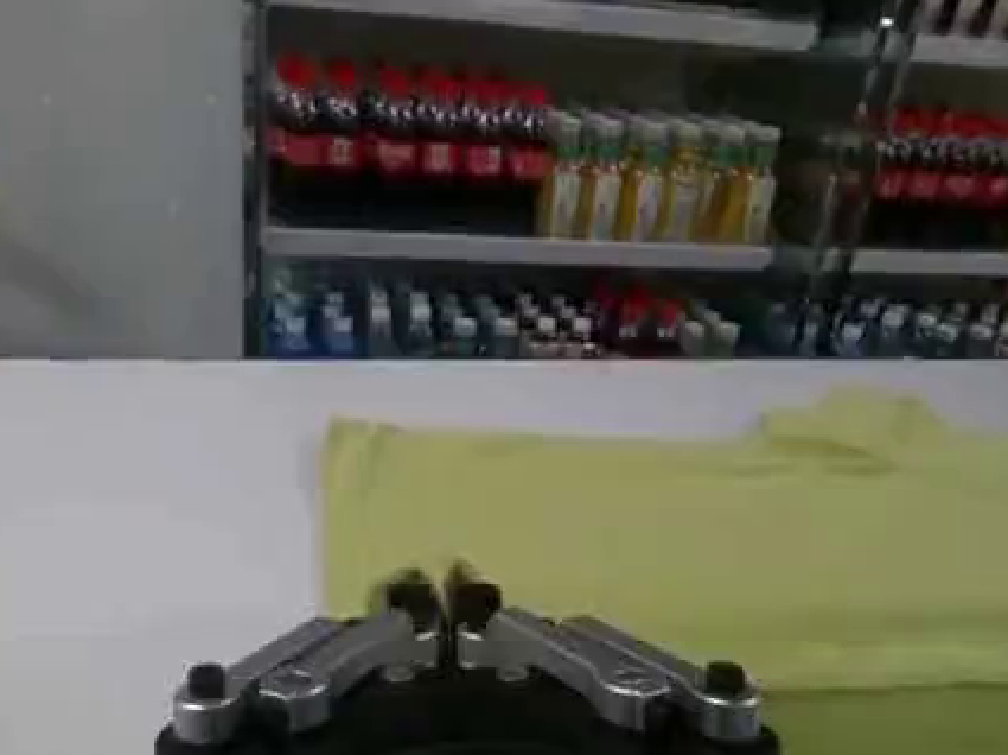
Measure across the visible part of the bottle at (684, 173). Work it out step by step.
Real size ≈ 19.3 cm
Edges: (676, 240), (691, 122)
Size in the image = √((691 - 676)² + (240 - 122)²) = 119 px
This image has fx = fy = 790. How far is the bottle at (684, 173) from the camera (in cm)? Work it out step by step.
Depth = focal length · real size / size in the image = 790 · 19.3 / 119 = 128.1 cm
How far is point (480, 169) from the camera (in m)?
1.246
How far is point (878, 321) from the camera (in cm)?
152.8
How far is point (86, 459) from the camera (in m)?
0.404
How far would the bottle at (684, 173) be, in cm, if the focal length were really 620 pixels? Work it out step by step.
Depth = focal length · real size / size in the image = 620 · 19.3 / 119 = 100.6 cm
